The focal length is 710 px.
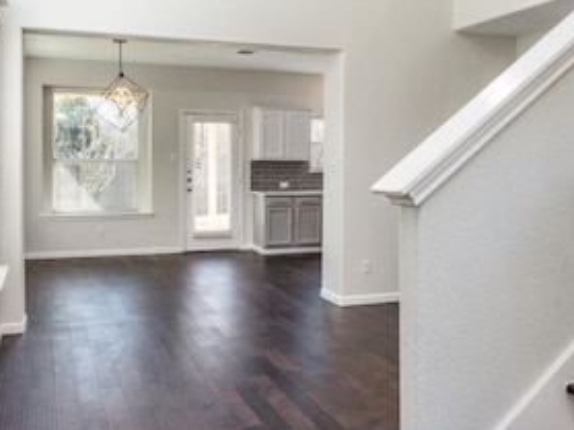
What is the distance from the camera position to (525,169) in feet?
6.15

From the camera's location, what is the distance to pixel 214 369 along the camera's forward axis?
4736mm

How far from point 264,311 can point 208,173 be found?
4.60m

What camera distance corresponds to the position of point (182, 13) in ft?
19.1

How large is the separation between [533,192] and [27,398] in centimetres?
341

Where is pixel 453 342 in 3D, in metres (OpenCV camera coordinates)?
(0.45, 0.34, 1.88)

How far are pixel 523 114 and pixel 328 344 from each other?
3.59 metres

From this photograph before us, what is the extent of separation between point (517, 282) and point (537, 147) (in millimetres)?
382

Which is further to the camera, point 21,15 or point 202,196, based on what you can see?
point 202,196

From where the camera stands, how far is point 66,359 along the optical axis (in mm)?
5163

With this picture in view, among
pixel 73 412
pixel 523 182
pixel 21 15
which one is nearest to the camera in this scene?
pixel 523 182

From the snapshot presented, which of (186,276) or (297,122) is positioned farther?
(297,122)

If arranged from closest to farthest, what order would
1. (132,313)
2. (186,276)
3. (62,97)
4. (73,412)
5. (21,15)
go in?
(73,412) → (21,15) → (132,313) → (186,276) → (62,97)

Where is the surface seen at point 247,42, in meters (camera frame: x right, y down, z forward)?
(-0.30, -1.43, 5.96)

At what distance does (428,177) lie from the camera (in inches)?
70.1

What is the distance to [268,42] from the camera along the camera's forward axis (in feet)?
19.8

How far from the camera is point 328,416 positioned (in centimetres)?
378

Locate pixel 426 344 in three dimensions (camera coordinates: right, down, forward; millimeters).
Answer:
(370, 339, 1860)

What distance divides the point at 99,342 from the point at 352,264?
84.5 inches

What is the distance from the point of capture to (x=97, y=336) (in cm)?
576

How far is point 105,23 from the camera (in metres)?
5.70

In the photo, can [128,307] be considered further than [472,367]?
Yes

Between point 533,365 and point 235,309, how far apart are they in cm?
475
